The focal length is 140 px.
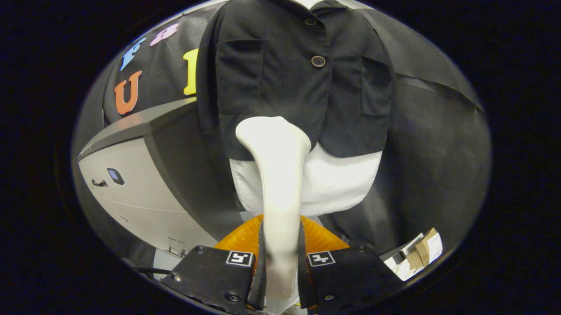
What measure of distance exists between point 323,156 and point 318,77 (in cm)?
14.3

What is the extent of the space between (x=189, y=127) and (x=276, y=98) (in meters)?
0.16

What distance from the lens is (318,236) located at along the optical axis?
9.3cm

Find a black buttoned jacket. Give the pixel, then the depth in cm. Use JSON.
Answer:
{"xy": [303, 74], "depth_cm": 15.0}

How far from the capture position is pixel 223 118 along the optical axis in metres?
0.18

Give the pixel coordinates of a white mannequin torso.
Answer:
(337, 183)

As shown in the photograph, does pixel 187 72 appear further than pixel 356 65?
Yes

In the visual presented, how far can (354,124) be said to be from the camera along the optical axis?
19.5 centimetres

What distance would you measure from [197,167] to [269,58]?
0.795ft

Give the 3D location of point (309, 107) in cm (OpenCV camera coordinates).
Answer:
(3.4, -8.1, 17.5)

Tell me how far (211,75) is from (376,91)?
0.29m

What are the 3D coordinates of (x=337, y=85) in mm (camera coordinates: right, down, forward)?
(77, -125, 167)

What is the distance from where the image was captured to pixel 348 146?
21.3 cm

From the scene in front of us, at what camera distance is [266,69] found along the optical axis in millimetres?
143

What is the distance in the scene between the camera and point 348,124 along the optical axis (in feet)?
0.64

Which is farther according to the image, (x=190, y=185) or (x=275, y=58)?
(x=190, y=185)

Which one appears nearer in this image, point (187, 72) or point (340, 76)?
point (340, 76)

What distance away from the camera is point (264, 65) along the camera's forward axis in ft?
0.46

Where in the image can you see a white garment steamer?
[278, 175]

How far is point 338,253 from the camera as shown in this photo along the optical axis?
0.06 metres
